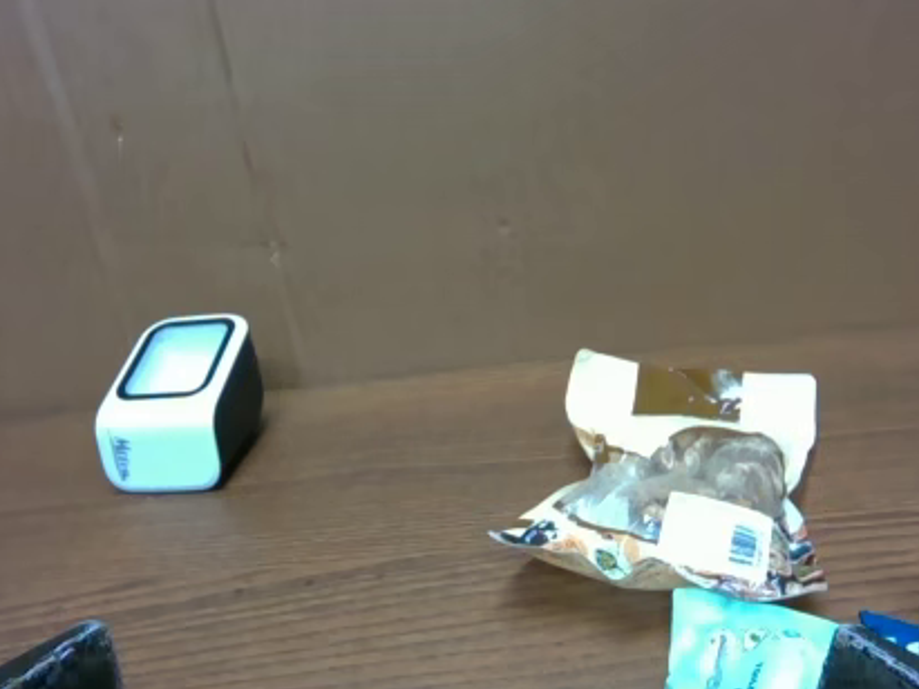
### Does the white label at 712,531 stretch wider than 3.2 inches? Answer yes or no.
no

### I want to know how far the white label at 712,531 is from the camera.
Looks like 13.6 inches.

